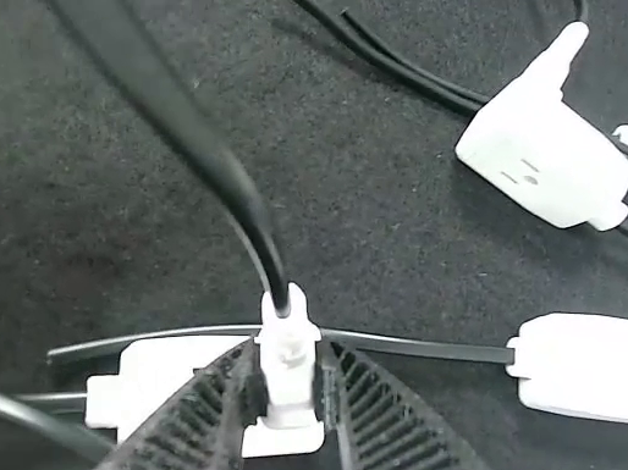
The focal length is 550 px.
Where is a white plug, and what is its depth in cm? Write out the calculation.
Location: (527, 141)
Opposite edges: (512, 81), (623, 196)
Size in the image = sqrt((623 - 512)^2 + (196 - 81)^2) = 160 px
Real size ≈ 5.0 cm
Depth = focal length * real size / size in the image = 550 * 5.0 / 160 = 17.2 cm
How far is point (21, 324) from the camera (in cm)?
14.6
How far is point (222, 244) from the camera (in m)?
0.164
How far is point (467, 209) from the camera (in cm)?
18.7
